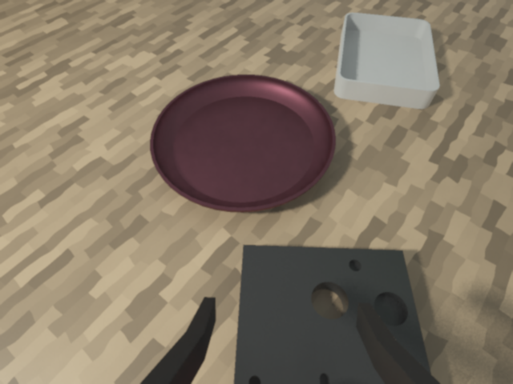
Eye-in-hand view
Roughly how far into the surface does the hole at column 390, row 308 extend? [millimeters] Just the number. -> 9
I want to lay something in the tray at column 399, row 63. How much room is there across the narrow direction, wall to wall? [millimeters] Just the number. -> 104
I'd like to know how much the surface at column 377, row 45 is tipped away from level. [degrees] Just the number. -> 0
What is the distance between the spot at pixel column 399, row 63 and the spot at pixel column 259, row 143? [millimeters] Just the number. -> 224
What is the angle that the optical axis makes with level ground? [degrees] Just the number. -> 56
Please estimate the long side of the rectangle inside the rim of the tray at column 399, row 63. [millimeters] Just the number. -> 143
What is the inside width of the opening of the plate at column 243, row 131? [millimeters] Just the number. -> 175
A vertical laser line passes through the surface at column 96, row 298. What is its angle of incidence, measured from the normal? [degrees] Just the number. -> 0
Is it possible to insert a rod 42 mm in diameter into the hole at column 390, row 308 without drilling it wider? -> no
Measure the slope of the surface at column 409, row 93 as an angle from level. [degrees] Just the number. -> 89
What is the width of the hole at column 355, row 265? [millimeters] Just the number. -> 9
